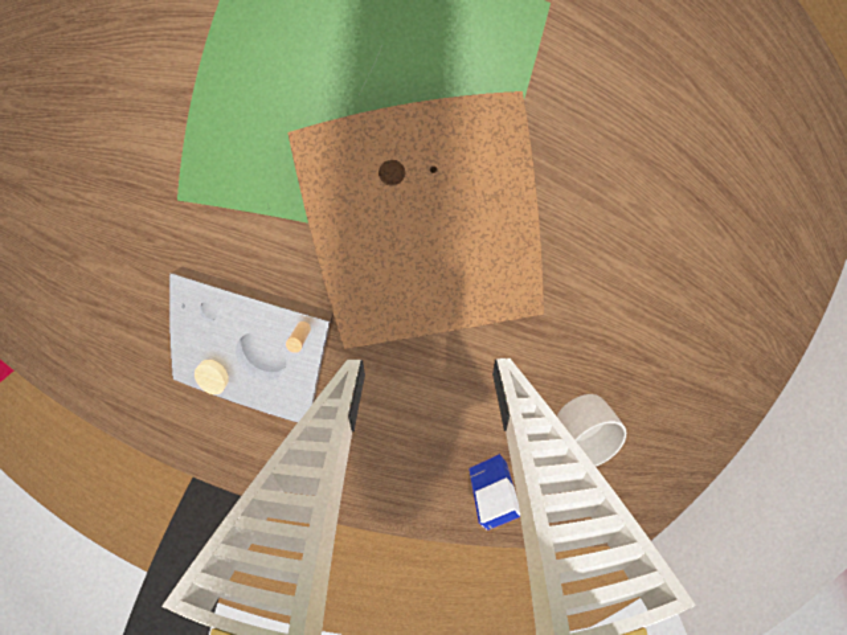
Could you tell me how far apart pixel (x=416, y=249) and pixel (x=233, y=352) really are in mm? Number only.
181
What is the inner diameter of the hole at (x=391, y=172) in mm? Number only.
18
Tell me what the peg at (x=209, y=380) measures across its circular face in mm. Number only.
33
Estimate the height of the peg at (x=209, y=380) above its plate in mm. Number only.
9
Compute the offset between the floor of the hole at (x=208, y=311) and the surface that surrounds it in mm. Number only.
4
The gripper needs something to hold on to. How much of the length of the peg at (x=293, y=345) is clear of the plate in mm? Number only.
28
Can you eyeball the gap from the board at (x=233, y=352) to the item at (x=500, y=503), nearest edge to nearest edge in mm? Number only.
184
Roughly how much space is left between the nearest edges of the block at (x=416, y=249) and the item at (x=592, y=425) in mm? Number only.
122
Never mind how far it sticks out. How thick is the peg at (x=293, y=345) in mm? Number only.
12
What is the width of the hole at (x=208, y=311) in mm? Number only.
18
